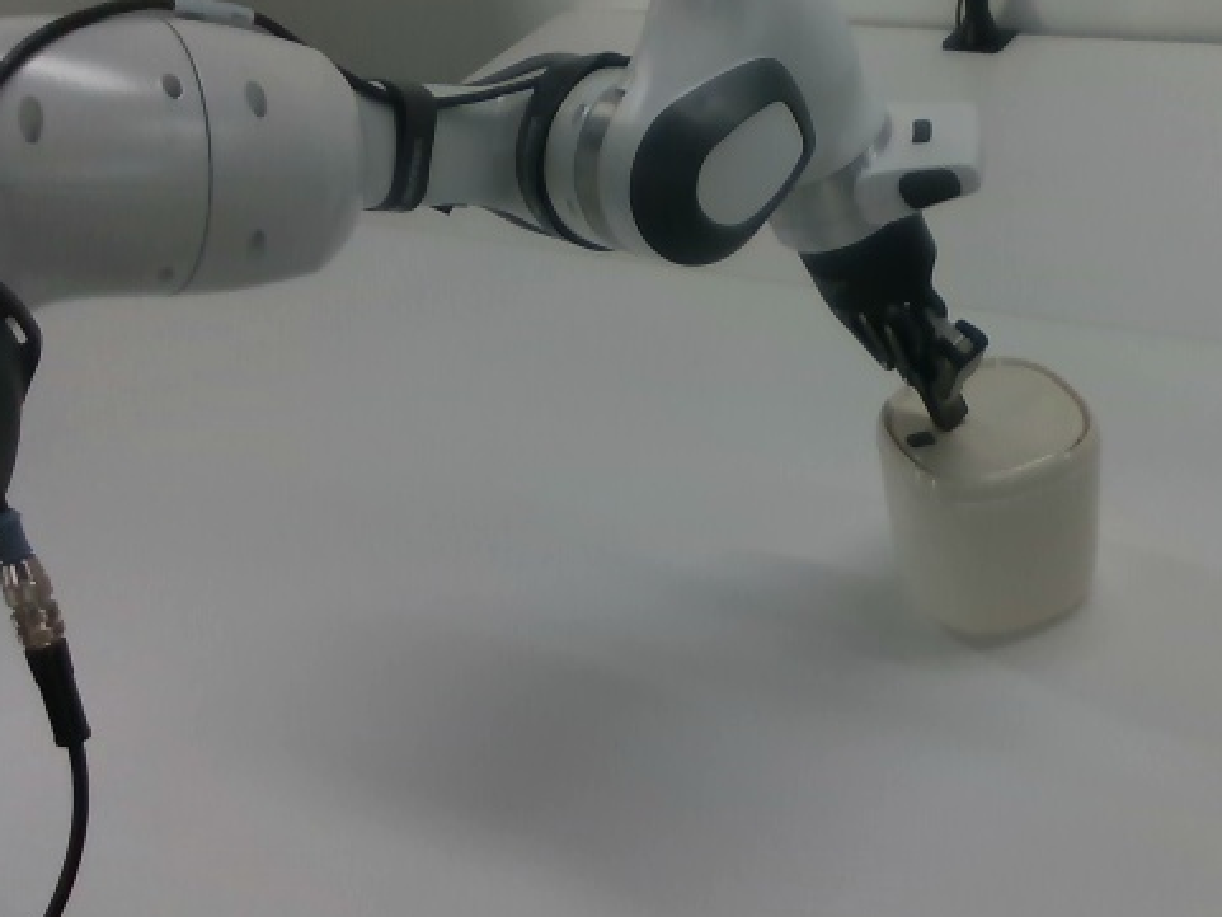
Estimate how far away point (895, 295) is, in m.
0.88
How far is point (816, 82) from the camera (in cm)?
78.9
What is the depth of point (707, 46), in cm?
75.1
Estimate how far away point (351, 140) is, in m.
0.62
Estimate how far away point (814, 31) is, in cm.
78.0
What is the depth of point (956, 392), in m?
0.96
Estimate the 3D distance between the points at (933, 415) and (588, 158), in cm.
32.3
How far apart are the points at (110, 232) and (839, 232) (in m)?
0.40
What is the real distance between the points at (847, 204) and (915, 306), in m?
0.09
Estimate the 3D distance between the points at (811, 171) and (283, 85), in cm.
30.5
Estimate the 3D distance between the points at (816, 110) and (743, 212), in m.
0.08
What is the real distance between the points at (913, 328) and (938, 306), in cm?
2.0
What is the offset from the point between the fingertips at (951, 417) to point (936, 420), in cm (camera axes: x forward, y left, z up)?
-0.8, 1.1, -0.1
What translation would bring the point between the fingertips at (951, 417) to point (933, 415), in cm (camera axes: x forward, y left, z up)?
-1.1, 1.3, 0.2
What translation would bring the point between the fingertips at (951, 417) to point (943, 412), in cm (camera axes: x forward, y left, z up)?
-1.6, 0.7, 0.4
